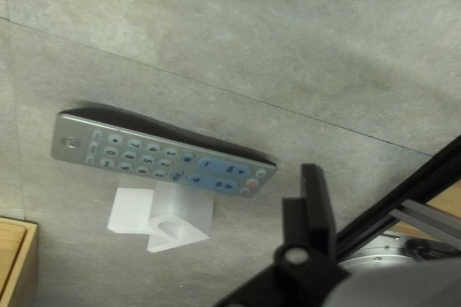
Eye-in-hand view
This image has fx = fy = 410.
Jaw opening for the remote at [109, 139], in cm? 4.2 cm
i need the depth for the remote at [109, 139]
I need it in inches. 10.4 in
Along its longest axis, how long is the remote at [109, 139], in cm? 15.0 cm
